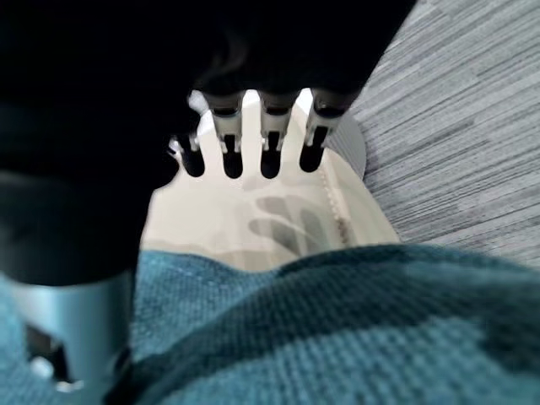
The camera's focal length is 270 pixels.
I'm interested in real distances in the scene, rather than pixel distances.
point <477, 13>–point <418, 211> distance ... 54.5 cm.
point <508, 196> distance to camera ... 49.4 cm.
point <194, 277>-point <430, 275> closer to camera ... Point <430, 275>.
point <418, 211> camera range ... 57.5 cm.
